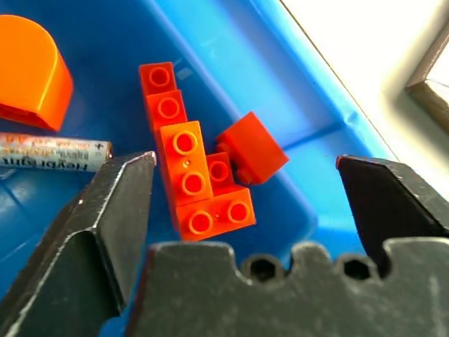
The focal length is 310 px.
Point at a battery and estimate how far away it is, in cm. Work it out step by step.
Location: (45, 152)
Endpoints: (45, 169), (47, 136)
Span in the image = sqrt((47 - 45)^2 + (169 - 136)^2) = 33 px
Actual span: about 1.5 cm
Distance from the camera = focal length * actual span / span in the image = 310 * 1.5 / 33 = 14.1 cm
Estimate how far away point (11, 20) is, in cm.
11.6
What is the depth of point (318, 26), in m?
0.187
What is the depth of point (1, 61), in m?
0.113
